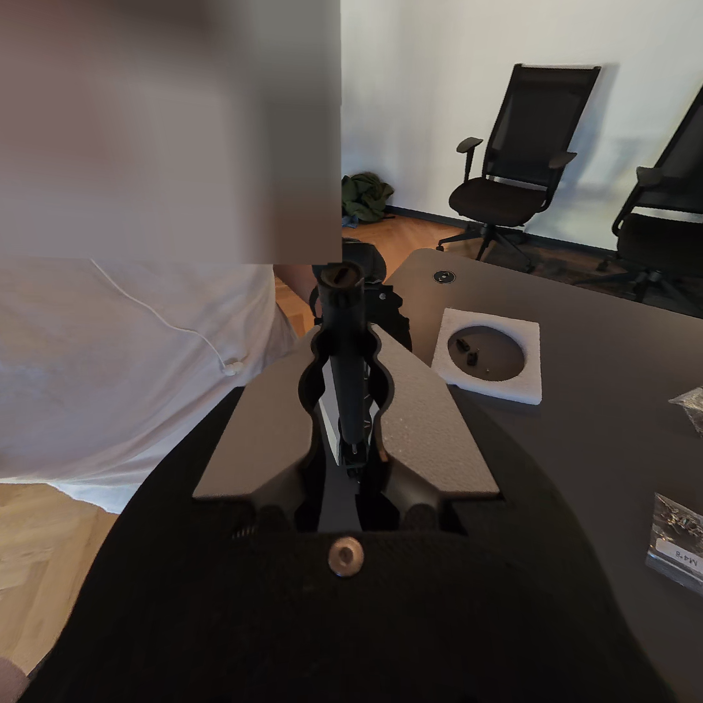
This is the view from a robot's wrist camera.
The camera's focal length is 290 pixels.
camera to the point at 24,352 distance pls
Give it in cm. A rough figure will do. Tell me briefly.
The depth is 18 cm.
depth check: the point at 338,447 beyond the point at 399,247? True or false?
false
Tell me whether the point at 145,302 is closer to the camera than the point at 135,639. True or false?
false
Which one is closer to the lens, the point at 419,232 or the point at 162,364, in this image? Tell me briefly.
The point at 162,364 is closest.
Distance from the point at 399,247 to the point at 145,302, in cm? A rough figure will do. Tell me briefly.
About 240 cm apart.
